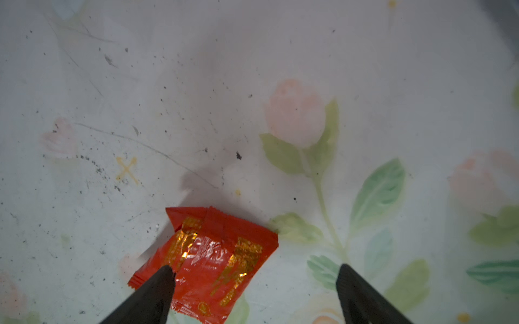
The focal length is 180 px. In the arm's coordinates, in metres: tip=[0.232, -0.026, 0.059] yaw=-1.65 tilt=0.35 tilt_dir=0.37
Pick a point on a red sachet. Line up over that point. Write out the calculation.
Red sachet: pixel (219, 247)
Where the gripper would land: (260, 237)
Offset right in the image ~ -0.027 m
Offset up in the image ~ -0.001 m
Image right, in the arm's axes = (cos(yaw), sin(yaw)) = (cos(-1.65), sin(-1.65)) = (-0.079, -0.997)
Image up, in the arm's axes = (-sin(yaw), cos(yaw)) = (0.997, -0.079)
Move = offset right * image right + offset up * image up = -0.027 * (-0.079, -0.997) + (-0.001) * (0.997, -0.079) = (0.001, 0.027) m
New position = tip + move = (0.232, -0.026) + (0.001, 0.027) = (0.233, 0.001) m
Length of the move = sqrt(0.001**2 + 0.027**2) = 0.027 m
Lined up before moving (within 0.02 m)? 0.027 >= 0.02, so no
